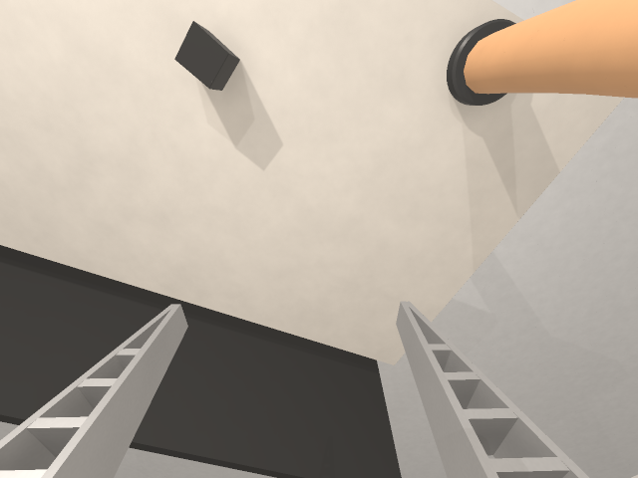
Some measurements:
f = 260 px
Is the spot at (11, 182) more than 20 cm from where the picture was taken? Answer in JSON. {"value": true}
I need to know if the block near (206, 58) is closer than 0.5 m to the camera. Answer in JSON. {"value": true}
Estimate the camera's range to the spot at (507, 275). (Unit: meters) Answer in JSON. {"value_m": 1.530}
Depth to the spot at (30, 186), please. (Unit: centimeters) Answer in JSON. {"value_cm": 41.9}
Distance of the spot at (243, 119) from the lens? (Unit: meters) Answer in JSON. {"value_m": 0.368}
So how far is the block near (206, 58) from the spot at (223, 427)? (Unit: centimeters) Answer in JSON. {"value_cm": 55.5}
